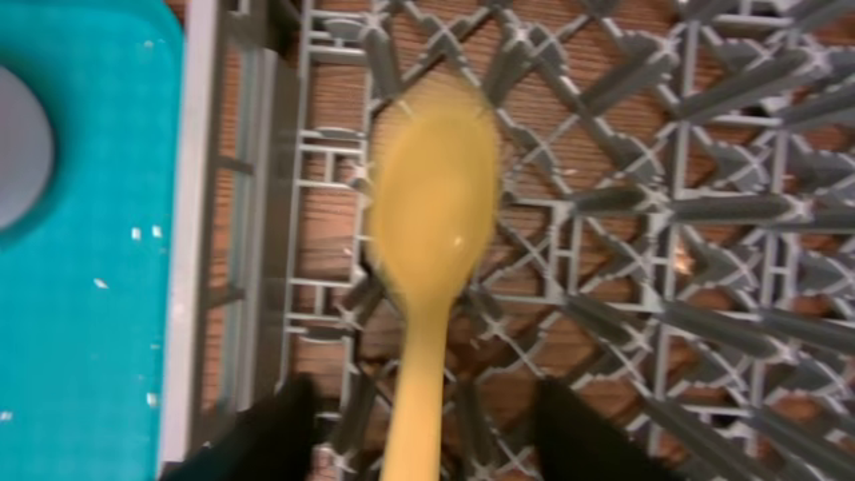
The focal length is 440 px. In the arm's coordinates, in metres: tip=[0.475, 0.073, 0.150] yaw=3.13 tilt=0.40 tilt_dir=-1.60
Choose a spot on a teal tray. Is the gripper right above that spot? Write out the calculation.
Teal tray: at (90, 51)
Going straight down, the gripper lands at: (422, 294)
Error right in the image: about -0.191 m
Error up in the image: about 0.136 m
Image right, in the arm's axes = (cos(yaw), sin(yaw)) = (cos(3.13), sin(3.13)) = (-1.000, 0.012)
Image up, in the arm's axes = (-sin(yaw), cos(yaw)) = (-0.012, -1.000)
Move = error right * image right + error up * image up = -0.191 * (-1.000, 0.012) + 0.136 * (-0.012, -1.000) = (0.189, -0.138) m
Goal = tip + move = (0.475, 0.073) + (0.189, -0.138) = (0.664, -0.065) m
Distance to move = sqrt(0.189^2 + (-0.138)^2) = 0.234 m
Lined up (within 0.02 m)? 0.234 >= 0.02, so no
